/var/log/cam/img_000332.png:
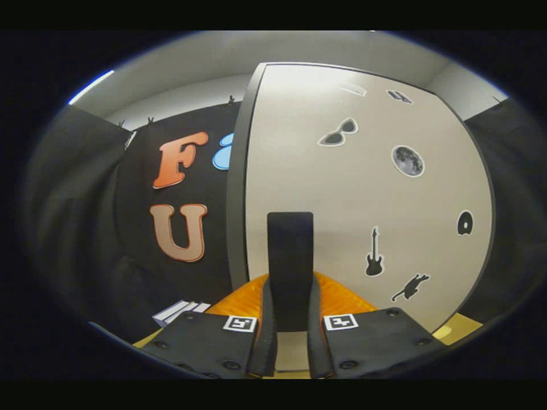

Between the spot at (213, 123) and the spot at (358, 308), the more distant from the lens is the spot at (213, 123).
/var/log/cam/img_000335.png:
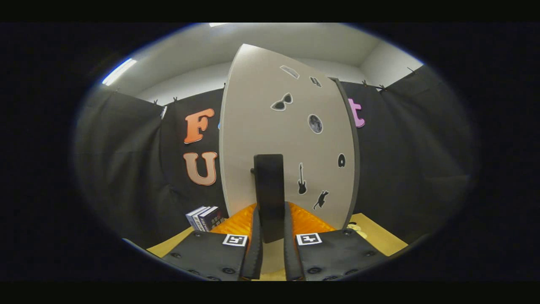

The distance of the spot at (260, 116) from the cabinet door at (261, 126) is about 0.018 m.
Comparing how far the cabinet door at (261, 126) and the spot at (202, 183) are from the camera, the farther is the spot at (202, 183).
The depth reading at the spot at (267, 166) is 0.138 m.
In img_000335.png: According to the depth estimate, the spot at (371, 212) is 0.798 m from the camera.
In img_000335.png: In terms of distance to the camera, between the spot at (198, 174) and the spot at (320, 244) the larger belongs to the spot at (198, 174).
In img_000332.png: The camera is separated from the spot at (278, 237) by 0.124 m.
